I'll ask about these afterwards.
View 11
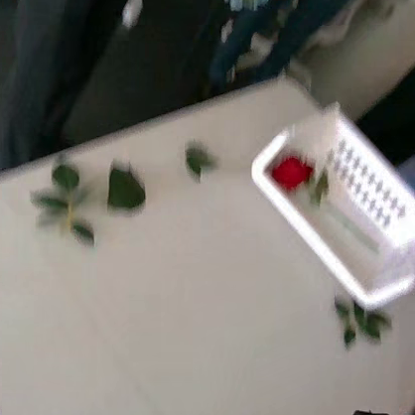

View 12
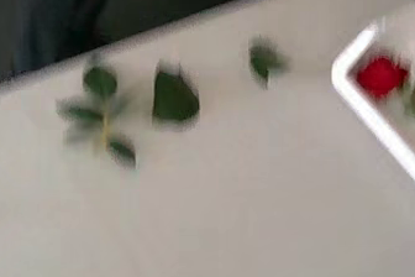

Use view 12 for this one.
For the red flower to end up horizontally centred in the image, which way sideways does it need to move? Left.
